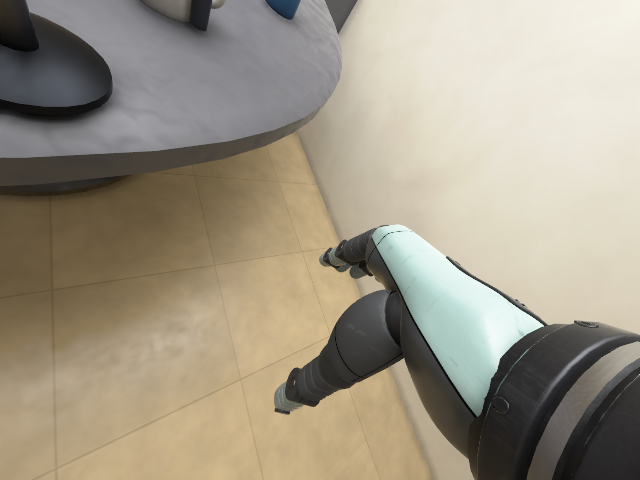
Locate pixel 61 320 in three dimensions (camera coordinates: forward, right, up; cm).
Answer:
(66.4, -74.2, -23.1)

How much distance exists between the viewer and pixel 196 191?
41.82 inches

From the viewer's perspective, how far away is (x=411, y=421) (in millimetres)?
1174

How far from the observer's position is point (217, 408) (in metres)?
0.775

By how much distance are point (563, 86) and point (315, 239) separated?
3.585 ft

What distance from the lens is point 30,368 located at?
23.59 inches

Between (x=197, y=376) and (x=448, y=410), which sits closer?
(x=448, y=410)

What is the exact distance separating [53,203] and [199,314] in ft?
1.952

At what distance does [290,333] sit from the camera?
1024mm

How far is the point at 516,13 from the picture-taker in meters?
0.739

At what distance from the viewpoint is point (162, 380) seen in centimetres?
72.9

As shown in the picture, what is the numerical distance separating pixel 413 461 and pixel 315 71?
5.239 feet

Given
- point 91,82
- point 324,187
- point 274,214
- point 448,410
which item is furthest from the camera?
point 324,187

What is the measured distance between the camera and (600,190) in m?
0.642

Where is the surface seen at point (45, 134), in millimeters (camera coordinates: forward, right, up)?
(188, -223, 86)

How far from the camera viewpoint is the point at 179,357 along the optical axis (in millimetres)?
776

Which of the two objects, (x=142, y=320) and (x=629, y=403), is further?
(x=142, y=320)

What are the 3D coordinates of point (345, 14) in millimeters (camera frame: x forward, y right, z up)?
(1227, 135, 1197)

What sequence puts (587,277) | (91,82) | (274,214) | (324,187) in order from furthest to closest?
(324,187) → (274,214) → (587,277) → (91,82)

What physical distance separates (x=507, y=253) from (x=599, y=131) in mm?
403

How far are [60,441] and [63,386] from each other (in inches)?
4.90

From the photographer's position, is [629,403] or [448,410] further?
[448,410]

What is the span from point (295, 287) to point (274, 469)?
65.2 centimetres
